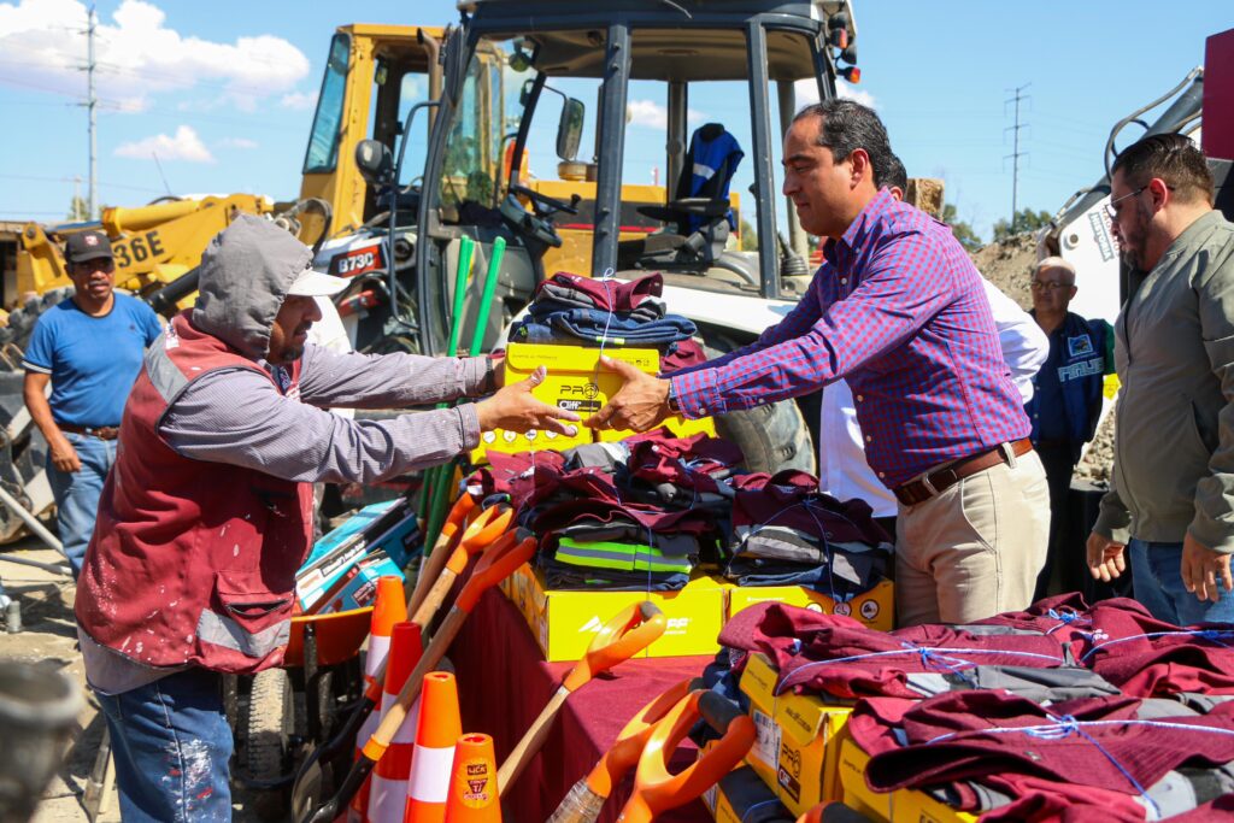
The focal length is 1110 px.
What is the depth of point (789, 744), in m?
1.685
